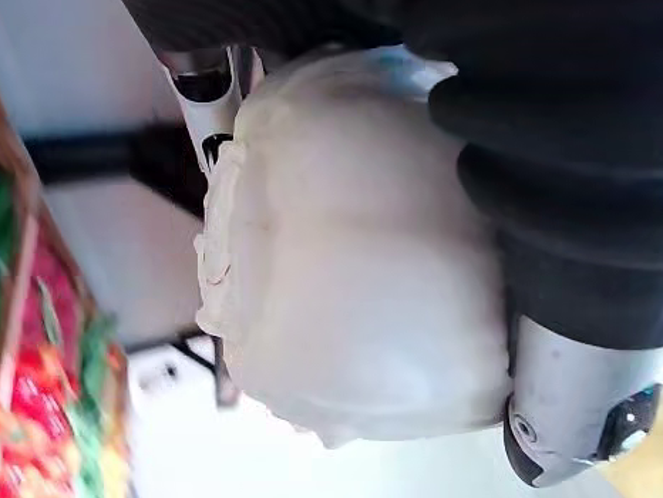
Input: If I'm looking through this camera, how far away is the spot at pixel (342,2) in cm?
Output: 9.4 cm
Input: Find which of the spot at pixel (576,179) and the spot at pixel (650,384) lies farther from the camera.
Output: the spot at pixel (650,384)
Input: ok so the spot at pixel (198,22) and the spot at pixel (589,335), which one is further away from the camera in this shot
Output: the spot at pixel (198,22)
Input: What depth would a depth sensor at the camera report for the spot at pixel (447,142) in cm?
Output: 11.2 cm
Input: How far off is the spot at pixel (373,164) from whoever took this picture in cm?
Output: 11.2 cm
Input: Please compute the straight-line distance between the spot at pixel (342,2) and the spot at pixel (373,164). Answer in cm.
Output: 3.5 cm
